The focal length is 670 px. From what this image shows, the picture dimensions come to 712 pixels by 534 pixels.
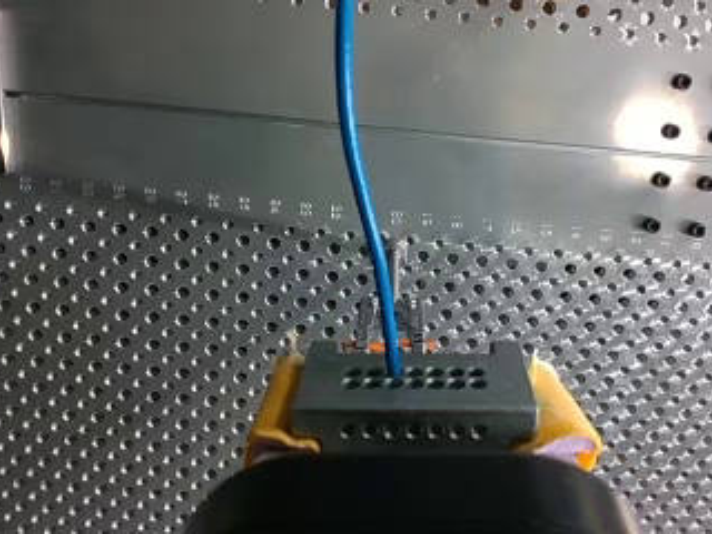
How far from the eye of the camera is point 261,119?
430mm

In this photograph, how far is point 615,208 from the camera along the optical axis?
0.43 metres

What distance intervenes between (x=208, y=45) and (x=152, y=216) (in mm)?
114

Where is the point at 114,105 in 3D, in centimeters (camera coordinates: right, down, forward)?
(-14.9, -10.0, 43.2)

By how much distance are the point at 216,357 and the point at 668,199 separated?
0.32 meters

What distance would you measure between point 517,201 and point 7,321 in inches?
13.91

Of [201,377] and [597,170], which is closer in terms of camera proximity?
[597,170]

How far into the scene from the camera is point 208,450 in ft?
1.64

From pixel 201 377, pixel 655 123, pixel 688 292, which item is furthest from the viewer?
pixel 201 377

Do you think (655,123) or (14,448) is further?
(14,448)

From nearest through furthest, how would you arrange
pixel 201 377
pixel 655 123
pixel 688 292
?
1. pixel 655 123
2. pixel 688 292
3. pixel 201 377

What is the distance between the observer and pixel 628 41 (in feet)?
1.32

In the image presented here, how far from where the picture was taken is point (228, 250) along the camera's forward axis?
0.45 metres

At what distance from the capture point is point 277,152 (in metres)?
0.43

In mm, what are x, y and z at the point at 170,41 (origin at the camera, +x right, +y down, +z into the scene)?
(-111, -135, 418)

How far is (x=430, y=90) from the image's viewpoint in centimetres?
41.6

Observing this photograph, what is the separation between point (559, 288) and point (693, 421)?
0.479ft

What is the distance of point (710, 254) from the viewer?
0.43 metres

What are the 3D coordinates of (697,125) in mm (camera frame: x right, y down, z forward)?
(215, -89, 412)

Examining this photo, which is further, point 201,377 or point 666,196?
point 201,377

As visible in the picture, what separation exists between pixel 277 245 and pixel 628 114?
242mm

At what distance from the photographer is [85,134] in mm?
437

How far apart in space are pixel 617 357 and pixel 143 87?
0.36m
